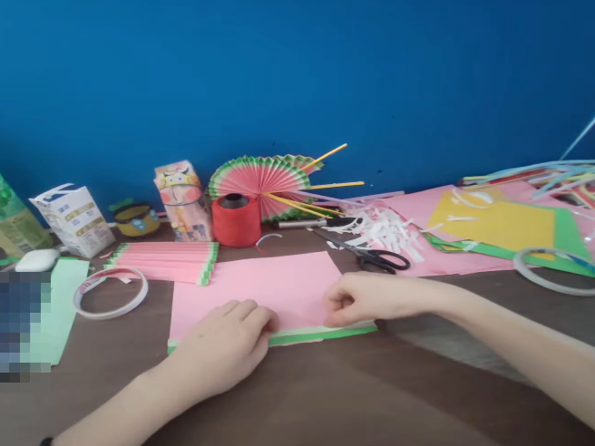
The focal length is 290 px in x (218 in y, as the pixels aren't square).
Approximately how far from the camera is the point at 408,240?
455 millimetres

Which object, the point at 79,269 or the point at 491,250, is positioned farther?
the point at 491,250

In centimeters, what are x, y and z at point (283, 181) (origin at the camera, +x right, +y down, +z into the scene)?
(-2.1, -7.6, 40.4)

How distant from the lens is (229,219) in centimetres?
38.3

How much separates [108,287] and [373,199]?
46.2 centimetres

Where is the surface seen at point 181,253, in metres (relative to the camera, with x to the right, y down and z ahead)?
(-0.164, 0.058, 0.388)

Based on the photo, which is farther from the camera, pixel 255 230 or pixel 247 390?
pixel 255 230

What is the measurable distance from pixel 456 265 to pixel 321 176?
3.530 feet

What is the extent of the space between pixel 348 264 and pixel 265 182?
0.185 metres

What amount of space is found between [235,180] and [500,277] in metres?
0.366

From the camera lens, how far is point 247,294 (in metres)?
0.345

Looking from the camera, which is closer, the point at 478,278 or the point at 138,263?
the point at 138,263

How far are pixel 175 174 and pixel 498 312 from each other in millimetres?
404

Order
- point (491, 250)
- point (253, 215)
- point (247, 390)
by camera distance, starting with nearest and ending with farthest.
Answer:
point (247, 390)
point (253, 215)
point (491, 250)

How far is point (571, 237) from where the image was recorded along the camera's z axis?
483mm

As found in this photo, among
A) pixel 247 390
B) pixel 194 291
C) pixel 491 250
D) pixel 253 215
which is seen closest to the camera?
pixel 247 390

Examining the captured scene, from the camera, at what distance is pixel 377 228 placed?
47.0 cm

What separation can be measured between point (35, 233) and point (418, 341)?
50.8cm

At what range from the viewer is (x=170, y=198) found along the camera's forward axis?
406mm

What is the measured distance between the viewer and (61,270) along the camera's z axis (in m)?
0.334

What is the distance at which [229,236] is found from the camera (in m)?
0.403

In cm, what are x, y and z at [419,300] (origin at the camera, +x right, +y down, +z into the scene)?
(9.8, 8.5, 26.5)

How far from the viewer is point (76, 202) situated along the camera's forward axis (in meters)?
0.319
